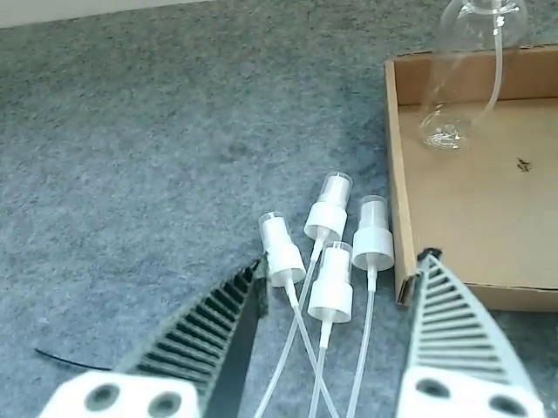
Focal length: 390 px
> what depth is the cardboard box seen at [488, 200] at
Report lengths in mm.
236
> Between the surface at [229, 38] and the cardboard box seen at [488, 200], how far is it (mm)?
258
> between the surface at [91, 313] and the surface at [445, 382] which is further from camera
surface at [91, 313]
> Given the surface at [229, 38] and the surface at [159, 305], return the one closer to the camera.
surface at [159, 305]
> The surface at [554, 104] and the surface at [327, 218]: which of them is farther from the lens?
surface at [554, 104]
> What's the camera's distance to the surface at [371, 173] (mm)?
261
